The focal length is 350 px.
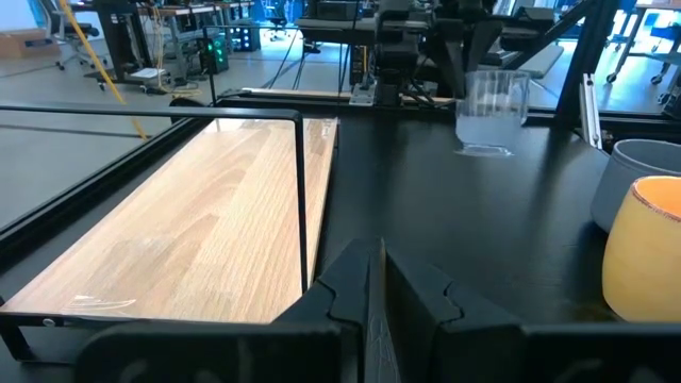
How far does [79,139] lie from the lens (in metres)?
2.621

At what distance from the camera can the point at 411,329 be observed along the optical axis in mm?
73

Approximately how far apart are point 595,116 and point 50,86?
16.303ft

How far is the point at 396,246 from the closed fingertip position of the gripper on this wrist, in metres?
0.243

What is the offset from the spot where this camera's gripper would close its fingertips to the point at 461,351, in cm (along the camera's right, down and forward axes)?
(0.7, 0.4, -6.0)

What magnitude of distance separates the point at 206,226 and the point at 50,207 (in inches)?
8.80

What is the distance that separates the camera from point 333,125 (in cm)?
56.7

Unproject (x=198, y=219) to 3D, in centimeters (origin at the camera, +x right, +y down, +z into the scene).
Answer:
(-13.1, 2.3, 31.2)

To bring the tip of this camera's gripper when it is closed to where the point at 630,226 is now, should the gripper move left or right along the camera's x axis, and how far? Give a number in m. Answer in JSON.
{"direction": "right", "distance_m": 0.199}

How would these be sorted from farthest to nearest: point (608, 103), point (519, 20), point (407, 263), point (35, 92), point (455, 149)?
point (35, 92) > point (608, 103) > point (455, 149) > point (519, 20) > point (407, 263)

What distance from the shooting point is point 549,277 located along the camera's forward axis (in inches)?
12.03

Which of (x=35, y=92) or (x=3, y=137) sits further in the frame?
(x=35, y=92)

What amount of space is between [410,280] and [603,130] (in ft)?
2.700

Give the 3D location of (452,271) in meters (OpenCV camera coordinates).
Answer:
(0.100, 0.071, 0.315)

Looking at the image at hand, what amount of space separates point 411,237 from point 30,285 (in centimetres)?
31.7

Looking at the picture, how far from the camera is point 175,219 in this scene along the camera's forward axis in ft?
1.021

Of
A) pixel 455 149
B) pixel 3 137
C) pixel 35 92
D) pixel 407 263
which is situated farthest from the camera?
pixel 35 92

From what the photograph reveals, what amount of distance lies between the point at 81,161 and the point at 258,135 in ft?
8.062

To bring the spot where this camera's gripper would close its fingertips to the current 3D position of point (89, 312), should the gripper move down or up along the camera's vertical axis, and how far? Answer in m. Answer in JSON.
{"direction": "down", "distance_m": 0.059}

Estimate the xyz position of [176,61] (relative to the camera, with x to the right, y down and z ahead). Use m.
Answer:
(-1.953, -1.563, 3.997)

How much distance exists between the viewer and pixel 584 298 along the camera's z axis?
0.950 ft

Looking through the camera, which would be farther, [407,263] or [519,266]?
[519,266]

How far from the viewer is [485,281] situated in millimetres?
299

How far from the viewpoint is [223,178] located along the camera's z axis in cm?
38.4

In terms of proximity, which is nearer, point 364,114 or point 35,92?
point 364,114

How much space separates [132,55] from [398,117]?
13.424 ft

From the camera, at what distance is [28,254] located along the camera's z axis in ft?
1.098
